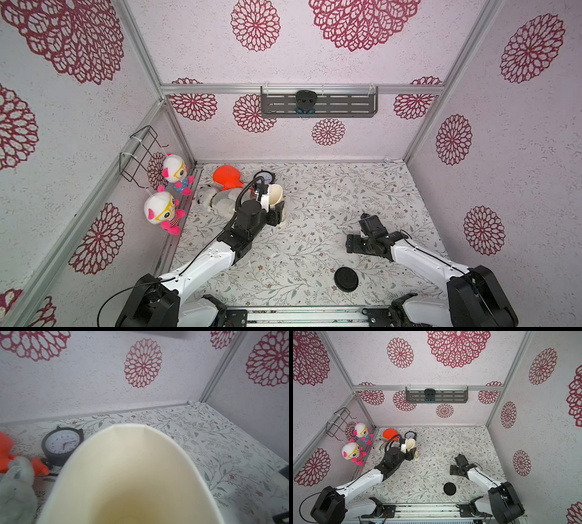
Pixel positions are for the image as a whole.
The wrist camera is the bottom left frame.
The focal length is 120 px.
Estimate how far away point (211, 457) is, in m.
0.41
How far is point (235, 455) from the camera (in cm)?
43.1
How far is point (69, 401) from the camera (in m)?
0.45
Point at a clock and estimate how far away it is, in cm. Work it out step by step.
Location: (63, 444)
Endpoints: (47, 459), (72, 428)
Span in the image = √((72 - 47)² + (459 - 428)²) = 40 px
Real span ≈ 10.2 cm
Distance from the camera = focal length × real span / span in the image = 120 × 10.2 / 40 = 30.6 cm
